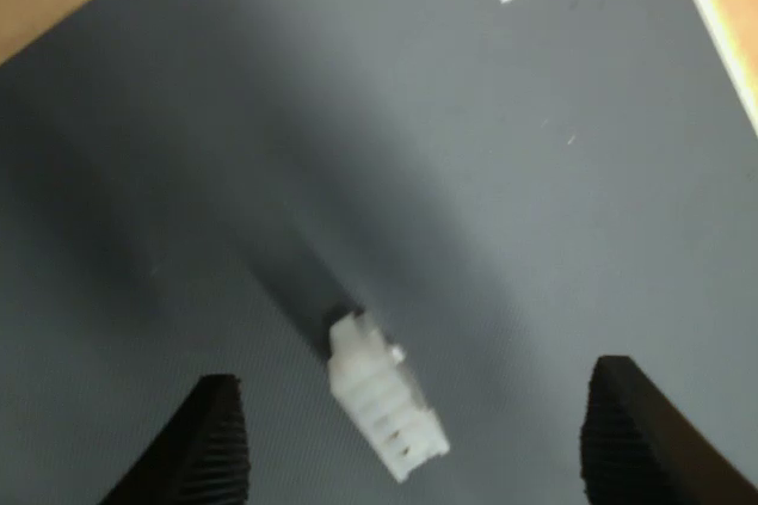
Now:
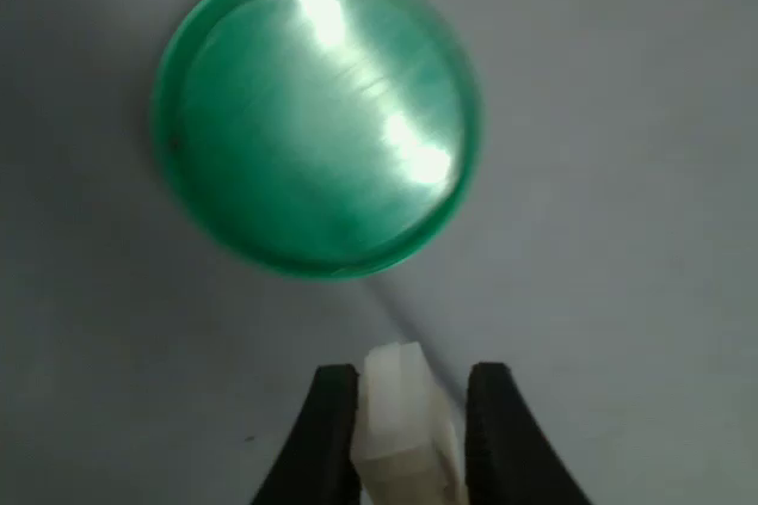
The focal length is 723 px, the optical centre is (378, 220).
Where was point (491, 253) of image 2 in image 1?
out of view
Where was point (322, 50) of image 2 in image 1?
out of view
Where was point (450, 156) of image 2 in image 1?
out of view
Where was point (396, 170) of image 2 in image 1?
out of view
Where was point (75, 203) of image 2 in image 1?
out of view
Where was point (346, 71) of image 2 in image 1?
out of view
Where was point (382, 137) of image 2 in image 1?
out of view
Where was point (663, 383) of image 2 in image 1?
out of view
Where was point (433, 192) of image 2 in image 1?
out of view
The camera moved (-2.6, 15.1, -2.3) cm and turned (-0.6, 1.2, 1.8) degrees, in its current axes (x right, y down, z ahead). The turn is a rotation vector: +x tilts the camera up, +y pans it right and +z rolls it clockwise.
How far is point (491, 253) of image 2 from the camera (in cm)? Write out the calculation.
In image 1: out of view, so can't triangulate
Depth by eye ≈ 22.1 cm
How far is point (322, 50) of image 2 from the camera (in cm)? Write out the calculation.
In image 1: out of view, so can't triangulate
Depth by eye ≈ 19.5 cm
